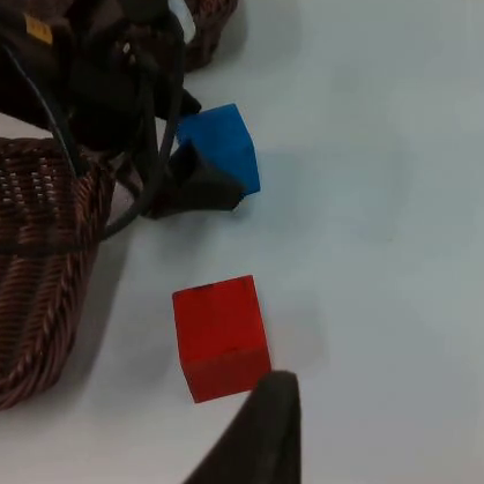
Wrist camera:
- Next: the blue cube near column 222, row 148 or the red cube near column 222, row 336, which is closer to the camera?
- the red cube
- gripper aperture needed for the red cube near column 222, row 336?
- 4.8 cm
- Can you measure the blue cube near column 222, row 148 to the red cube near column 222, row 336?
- 14.9 cm
